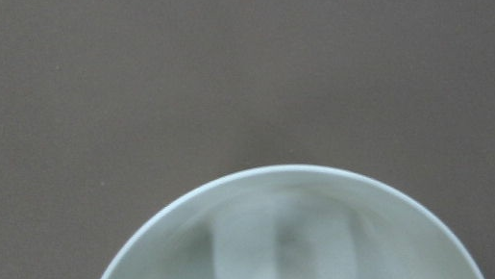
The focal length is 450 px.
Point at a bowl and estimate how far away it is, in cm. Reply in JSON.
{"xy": [270, 244], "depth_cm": 16.5}
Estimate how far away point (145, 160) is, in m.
0.166
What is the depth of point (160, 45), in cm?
16.7
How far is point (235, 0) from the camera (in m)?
0.169
